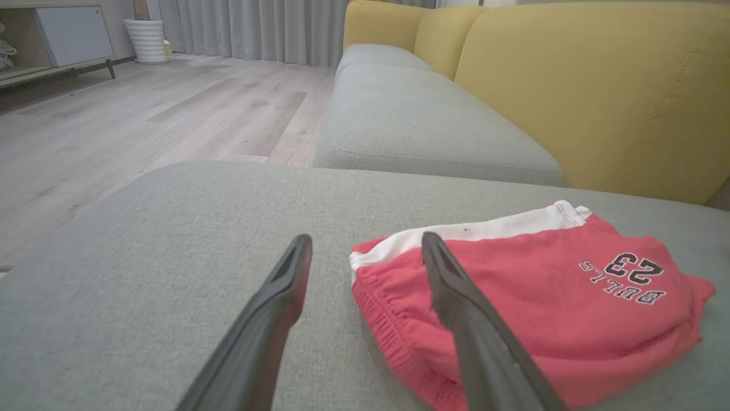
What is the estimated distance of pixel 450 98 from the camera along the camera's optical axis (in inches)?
35.26

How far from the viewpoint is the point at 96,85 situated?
6.149 feet

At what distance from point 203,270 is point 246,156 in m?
1.106

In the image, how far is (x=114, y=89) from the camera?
71.78 inches

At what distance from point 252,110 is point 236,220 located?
67.37 inches

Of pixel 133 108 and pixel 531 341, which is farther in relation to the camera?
pixel 133 108

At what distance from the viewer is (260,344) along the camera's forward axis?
0.206ft

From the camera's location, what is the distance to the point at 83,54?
1746 millimetres

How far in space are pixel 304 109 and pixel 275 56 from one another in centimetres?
198.0

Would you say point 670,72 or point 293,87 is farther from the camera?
point 293,87

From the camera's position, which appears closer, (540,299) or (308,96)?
(540,299)

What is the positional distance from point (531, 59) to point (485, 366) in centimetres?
103.4

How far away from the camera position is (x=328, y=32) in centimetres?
318.0

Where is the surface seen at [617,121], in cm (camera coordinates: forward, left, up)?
(54.0, -51.0, 19.4)

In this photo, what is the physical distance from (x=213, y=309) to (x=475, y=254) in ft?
0.654

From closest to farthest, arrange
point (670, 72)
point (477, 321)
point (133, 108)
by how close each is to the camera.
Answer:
1. point (477, 321)
2. point (670, 72)
3. point (133, 108)

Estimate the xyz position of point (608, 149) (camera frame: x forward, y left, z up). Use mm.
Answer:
(562, -507, 141)

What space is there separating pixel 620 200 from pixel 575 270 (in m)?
0.294

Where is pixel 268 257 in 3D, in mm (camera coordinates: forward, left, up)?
(242, 84, -34)

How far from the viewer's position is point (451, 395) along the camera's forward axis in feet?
0.495

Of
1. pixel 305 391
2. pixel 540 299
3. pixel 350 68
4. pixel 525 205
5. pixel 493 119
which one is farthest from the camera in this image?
pixel 350 68

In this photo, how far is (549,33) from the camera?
76.1 centimetres

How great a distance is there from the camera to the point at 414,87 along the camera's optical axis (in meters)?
0.964
